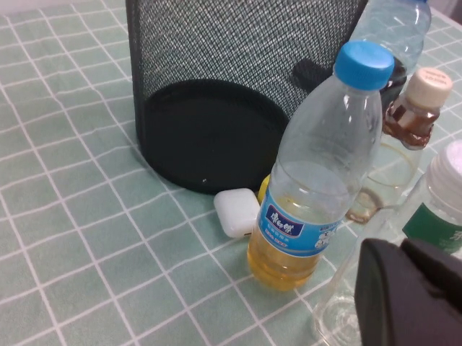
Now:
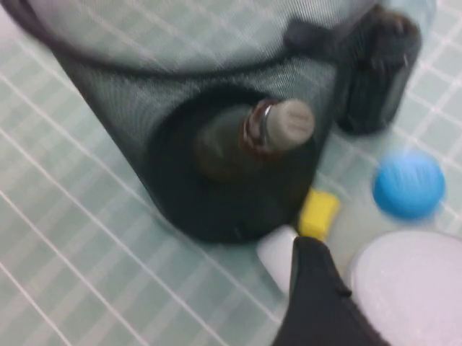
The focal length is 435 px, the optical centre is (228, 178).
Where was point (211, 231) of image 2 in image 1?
[179, 171]
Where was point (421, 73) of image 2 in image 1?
hidden
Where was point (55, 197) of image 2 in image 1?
[50, 109]
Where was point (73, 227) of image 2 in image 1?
[56, 134]
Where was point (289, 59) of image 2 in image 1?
moved
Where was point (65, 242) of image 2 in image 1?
[43, 142]
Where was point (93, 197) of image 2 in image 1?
[84, 120]
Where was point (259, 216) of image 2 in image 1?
[225, 173]
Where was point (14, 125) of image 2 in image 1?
[39, 51]
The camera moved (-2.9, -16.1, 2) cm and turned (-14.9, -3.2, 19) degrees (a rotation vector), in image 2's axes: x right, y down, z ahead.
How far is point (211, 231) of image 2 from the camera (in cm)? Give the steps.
In image 1: (179, 171)
Lens distortion: small
With the camera's turn undone = (179, 171) rotated by (14.9, 3.2, -19) degrees = (183, 70)
Parallax in y = 70 - 231 = -161 px
Pixels from centre = 70 - 178 = -108 px
Depth = (focal length · move down - pixels from centre · move ahead) / parallax = (435 · (-16.1) - (-108) · 2) / (-161) = (-7003.5 - (-216)) / (-161) = -6787.5 / (-161) = 42.2 cm
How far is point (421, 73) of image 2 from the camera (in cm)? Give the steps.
In image 1: hidden, so can't triangulate
Depth by eye ≈ 49.3 cm
